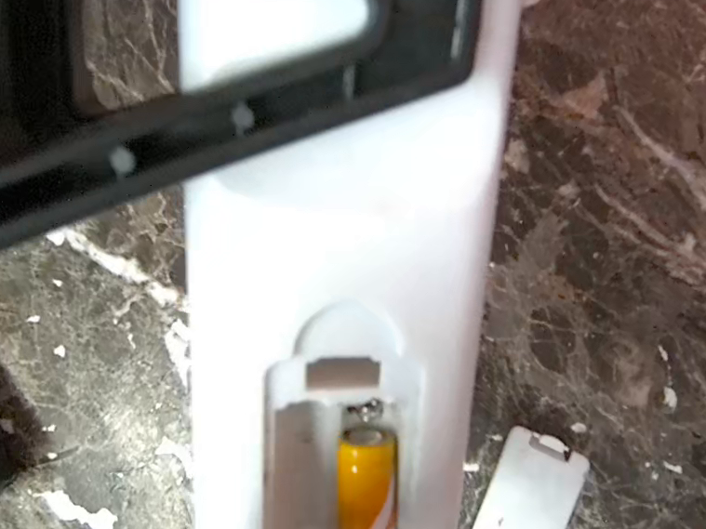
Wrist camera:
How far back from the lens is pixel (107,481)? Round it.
About 9 inches from the camera.

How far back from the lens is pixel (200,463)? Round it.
About 4 inches from the camera.

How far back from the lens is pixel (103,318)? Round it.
About 9 inches from the camera.

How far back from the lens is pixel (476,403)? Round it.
About 8 inches from the camera.

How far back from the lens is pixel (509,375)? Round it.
About 8 inches from the camera.

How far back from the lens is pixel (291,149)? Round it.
About 3 inches from the camera.

